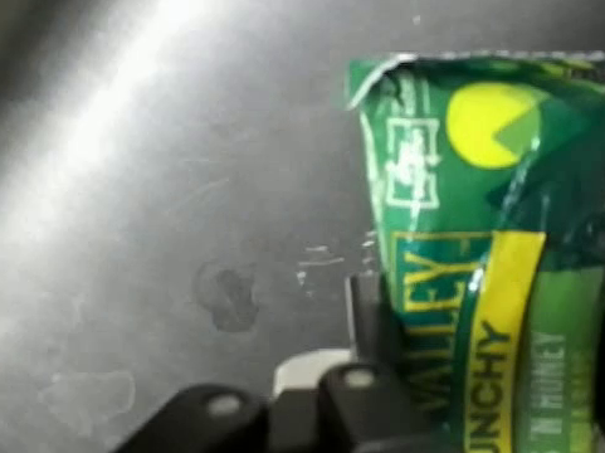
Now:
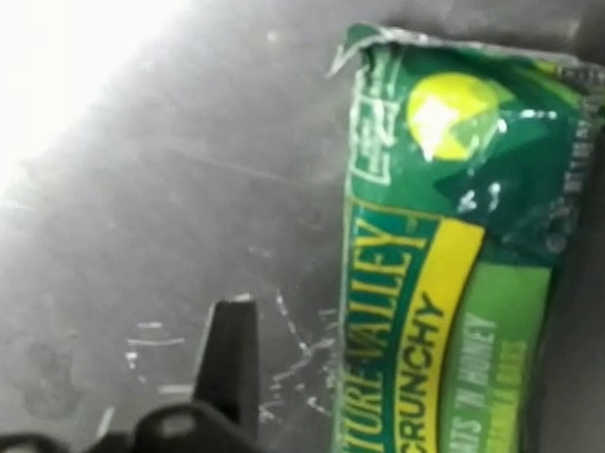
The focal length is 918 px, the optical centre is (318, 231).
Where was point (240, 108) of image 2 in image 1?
hidden
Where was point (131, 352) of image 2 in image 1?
[301, 272]
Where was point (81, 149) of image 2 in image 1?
[263, 114]
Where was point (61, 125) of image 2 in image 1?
[248, 97]
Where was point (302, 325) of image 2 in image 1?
hidden
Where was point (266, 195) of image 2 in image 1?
hidden
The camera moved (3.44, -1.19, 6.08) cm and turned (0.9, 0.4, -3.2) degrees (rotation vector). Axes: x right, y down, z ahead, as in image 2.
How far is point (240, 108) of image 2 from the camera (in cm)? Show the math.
Same point in image 1: hidden, so can't triangulate
Depth ≈ 17.9 cm
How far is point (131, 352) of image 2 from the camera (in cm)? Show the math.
Same point in image 1: (301, 272)
Lens distortion: small
Without the rotation = (301, 272) rotated by (-0.9, -0.4, 3.2) degrees = (292, 285)
Disparity in x = 292 − 131 = 161 px
Pixels from centre = 292 − 318 = -26 px
Depth = (focal length × move right − pixels from centre × move ahead) / disparity = (918 × 3.44 − (-26) × 6.08) / 161 = (3157.92 − (-158.08)) / 161 = 3316 / 161 = 20.6 cm
